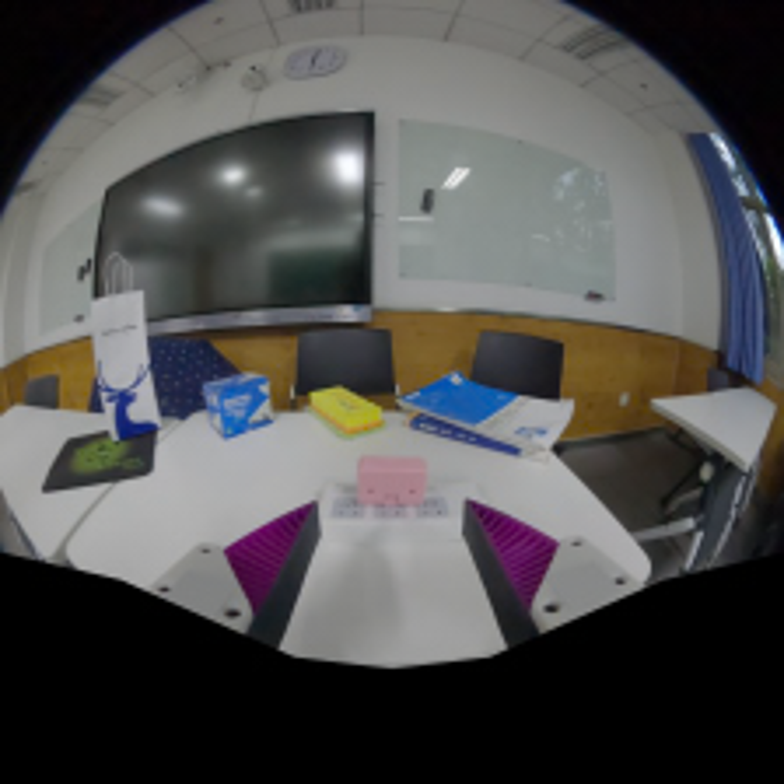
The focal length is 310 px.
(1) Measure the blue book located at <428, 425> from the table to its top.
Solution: Roughly 1.9 centimeters
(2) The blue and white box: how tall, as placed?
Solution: Roughly 9.2 centimeters
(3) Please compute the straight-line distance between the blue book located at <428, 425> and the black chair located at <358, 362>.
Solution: Roughly 82.8 centimeters
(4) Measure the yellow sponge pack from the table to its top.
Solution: Roughly 4.4 centimeters
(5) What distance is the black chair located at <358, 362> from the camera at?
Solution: Roughly 132.1 centimeters
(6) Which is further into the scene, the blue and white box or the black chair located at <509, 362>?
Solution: The black chair
